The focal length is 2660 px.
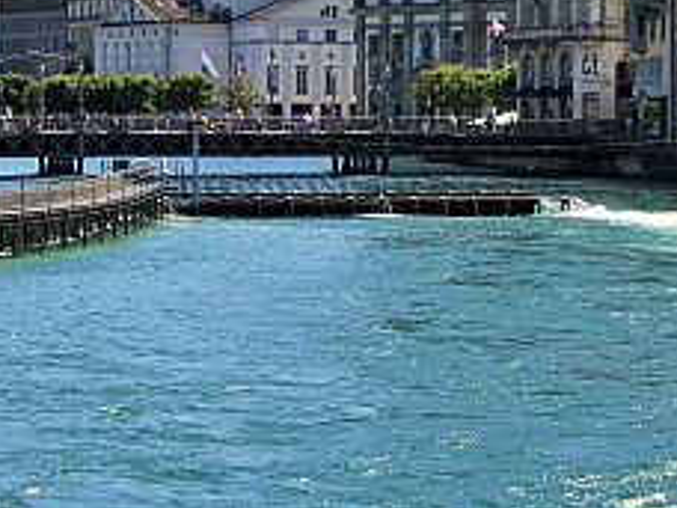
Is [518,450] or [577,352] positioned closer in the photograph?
[518,450]

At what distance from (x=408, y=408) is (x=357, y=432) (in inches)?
91.3

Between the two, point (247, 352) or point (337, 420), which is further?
point (247, 352)

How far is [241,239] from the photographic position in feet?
262

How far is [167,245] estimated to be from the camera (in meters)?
77.0

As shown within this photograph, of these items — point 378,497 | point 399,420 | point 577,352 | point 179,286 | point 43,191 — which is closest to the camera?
point 378,497

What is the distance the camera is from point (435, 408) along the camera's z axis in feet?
126

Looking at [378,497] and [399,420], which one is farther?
[399,420]

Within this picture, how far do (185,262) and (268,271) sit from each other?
13.7ft

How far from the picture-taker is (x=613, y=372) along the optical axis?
4203cm

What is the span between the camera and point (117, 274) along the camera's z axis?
6495 centimetres

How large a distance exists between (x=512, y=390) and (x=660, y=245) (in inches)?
1252

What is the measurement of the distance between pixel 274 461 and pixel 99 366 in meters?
10.9

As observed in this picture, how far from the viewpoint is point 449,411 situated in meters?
38.1

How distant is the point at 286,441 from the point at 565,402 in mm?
4963

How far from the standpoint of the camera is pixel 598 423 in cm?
3641

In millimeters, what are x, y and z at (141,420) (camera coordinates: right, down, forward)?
(-2778, 2337, 37812)

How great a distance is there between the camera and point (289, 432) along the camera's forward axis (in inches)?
1437

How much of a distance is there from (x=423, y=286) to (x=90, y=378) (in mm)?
18575

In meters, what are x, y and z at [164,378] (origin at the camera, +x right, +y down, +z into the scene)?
(-2.76, 1.98, 42.68)

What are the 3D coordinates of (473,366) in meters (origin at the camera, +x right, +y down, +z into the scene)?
(2.20, 1.84, 43.47)

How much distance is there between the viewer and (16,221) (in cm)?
7144

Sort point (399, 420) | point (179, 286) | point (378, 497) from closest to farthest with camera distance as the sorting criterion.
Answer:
point (378, 497) → point (399, 420) → point (179, 286)
